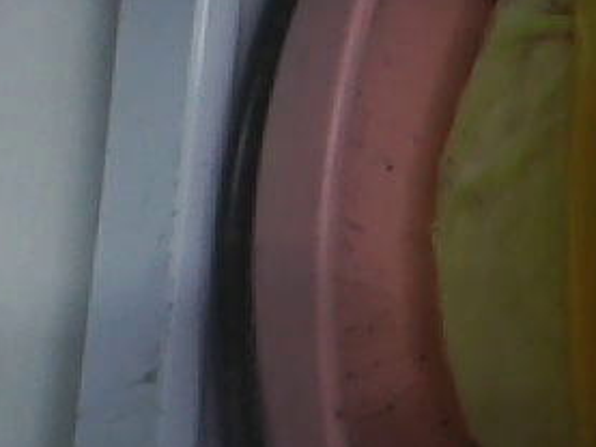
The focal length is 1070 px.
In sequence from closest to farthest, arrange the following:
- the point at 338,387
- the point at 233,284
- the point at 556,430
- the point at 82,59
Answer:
the point at 338,387 → the point at 233,284 → the point at 556,430 → the point at 82,59

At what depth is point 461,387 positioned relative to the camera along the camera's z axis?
188mm

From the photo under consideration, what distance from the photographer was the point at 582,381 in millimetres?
189

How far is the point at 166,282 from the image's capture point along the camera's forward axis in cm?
17.4

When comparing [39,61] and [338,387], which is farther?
[39,61]

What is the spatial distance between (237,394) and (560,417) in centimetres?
6.0

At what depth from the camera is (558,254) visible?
7.36 inches

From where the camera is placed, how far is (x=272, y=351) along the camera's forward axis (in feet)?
0.505

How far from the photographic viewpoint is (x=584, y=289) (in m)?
0.187

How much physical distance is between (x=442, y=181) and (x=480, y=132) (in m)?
0.011

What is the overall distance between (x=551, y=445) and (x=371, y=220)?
0.173ft

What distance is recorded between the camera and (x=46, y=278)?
212 millimetres

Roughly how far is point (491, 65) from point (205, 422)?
77 mm

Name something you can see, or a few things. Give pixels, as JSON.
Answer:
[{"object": "round pink plate", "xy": [351, 295]}]

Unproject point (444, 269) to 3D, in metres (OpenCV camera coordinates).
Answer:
(0.025, 0.008, 0.185)

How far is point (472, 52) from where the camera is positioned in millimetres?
191

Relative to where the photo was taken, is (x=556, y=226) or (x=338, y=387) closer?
(x=338, y=387)

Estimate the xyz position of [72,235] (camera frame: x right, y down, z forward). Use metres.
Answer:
(-0.045, 0.002, 0.214)
